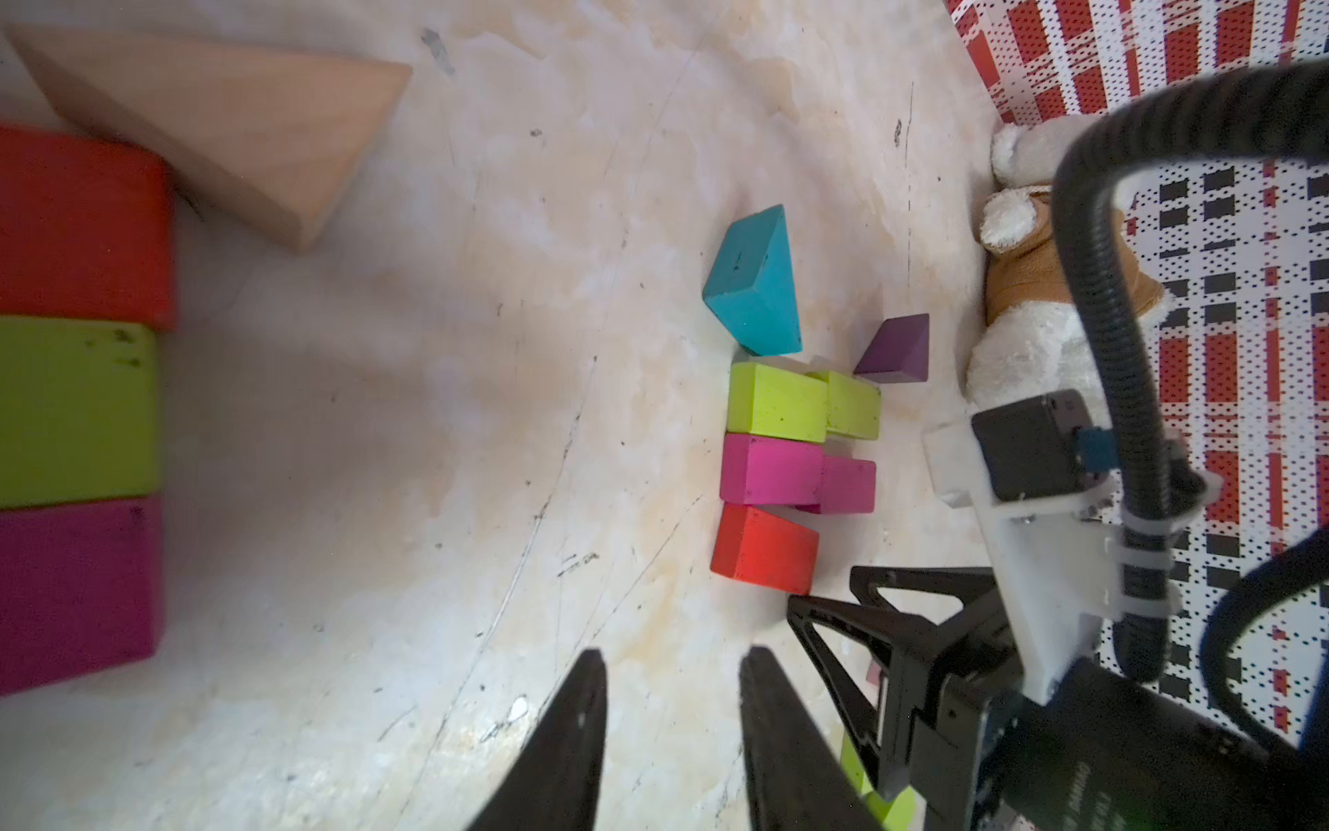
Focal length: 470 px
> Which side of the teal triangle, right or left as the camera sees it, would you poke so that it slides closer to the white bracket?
left
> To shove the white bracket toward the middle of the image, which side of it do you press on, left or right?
right
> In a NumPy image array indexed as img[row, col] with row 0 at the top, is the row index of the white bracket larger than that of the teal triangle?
yes
